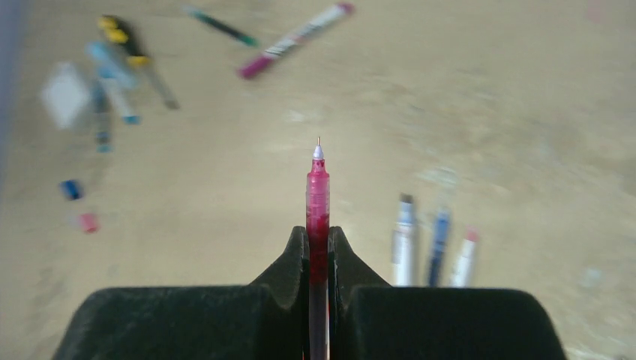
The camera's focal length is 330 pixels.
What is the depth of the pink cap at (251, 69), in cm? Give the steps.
Real size ≈ 3.8 cm
Opposite edges: (242, 76), (269, 57)
Size in the image = √((269 - 242)² + (76 - 57)²) = 33 px
Distance from the camera = focal length · real size / size in the image = 330 · 3.8 / 33 = 38.0 cm
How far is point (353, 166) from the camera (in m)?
0.31
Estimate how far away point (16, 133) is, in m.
0.58
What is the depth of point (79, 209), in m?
0.48
